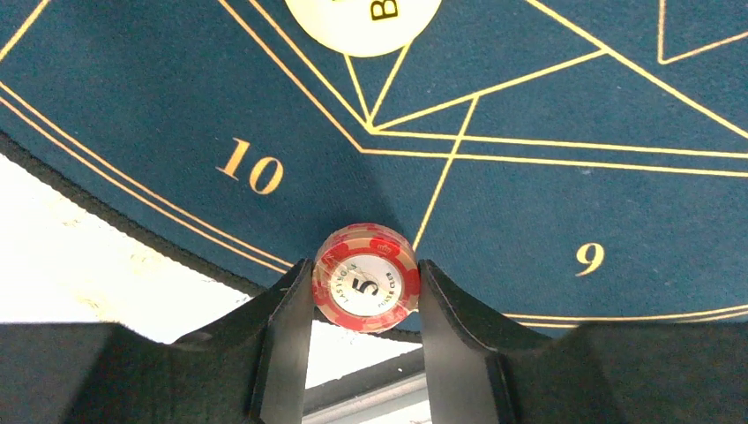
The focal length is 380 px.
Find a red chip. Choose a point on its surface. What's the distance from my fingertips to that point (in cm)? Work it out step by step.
Where the fingertips would meet: at (370, 263), depth ≈ 14.9 cm
Red chip: at (364, 277), depth ≈ 13.4 cm
Ahead = object depth - fingertip depth = 13.4 - 14.9 = -1.5 cm
Right of the fingertips ≈ -0.2 cm
Down from the fingertips ≈ 0.3 cm
Straight-line distance = √(ahead² + right² + down²) = √((-1.5)² + (-0.2)² + 0.3²) = 1.5 cm
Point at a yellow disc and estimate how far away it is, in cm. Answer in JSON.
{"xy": [364, 28], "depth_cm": 11.8}
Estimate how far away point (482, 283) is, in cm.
17.3
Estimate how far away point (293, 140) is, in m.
0.14
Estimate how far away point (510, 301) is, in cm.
17.8
